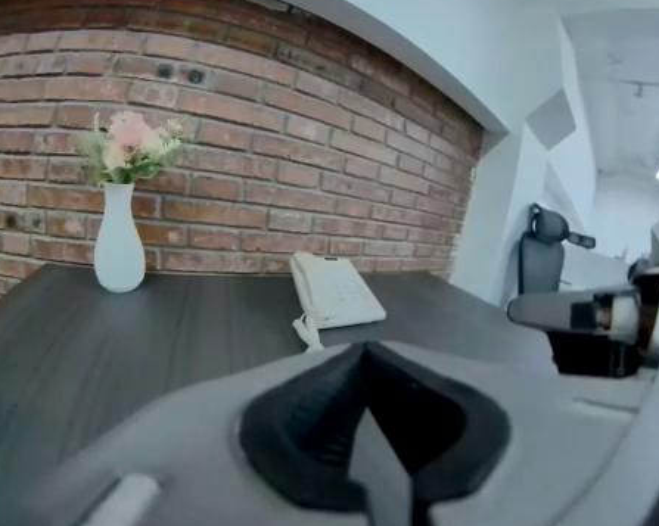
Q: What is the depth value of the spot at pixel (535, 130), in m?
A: 0.624
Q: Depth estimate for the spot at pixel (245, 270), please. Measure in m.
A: 0.553
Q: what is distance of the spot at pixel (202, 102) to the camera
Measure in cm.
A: 37.5
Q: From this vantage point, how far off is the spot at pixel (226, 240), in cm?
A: 50.9
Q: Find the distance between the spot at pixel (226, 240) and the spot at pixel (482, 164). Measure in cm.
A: 102.4
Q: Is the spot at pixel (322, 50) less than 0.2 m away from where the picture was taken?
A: no
